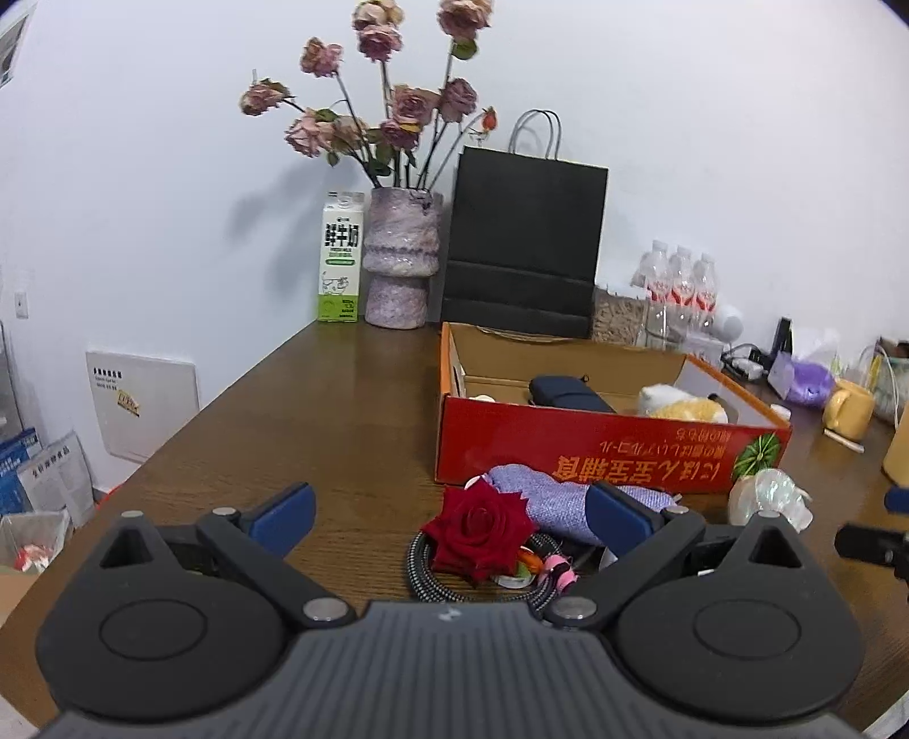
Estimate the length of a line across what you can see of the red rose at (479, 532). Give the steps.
True size: about 5.0 cm
Edge pixels: (436, 516), (519, 548)
Size in the image = sqrt((519 - 436)^2 + (548 - 516)^2) = 89 px
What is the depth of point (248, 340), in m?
0.860
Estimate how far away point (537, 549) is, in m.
0.229
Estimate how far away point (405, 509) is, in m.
0.283
